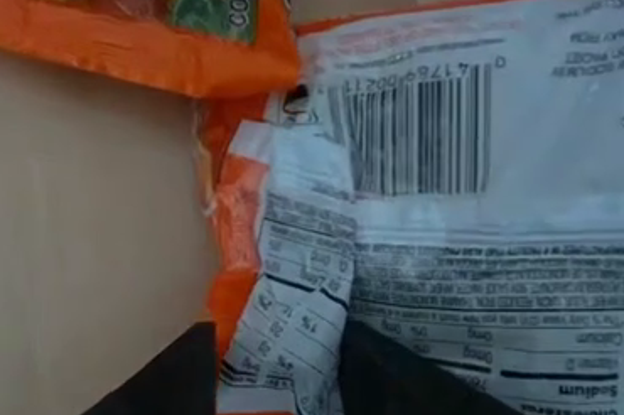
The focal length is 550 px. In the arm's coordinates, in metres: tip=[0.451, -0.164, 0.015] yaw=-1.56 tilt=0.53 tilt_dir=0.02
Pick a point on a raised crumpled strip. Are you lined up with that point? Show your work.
Raised crumpled strip: at (277, 328)
Where the gripper would land: (287, 351)
Error right in the image ≈ -0.003 m
Error up in the image ≈ 0.004 m
Image right, in the arm's axes = (cos(yaw), sin(yaw)) = (cos(-1.56), sin(-1.56)) = (0.011, -1.000)
Image up, in the arm's axes = (-sin(yaw), cos(yaw)) = (1.000, 0.011)
Move = error right × image right + error up × image up = -0.003 × (0.011, -1.000) + 0.004 × (1.000, 0.011) = (0.004, 0.003) m
Target = tip + move = (0.451, -0.164) + (0.004, 0.003) = (0.455, -0.161) m
Length of the move = √(0.004² + 0.003²) = 0.005 m
Lined up (within 0.02 m)? 0.005 < 0.02, so yes
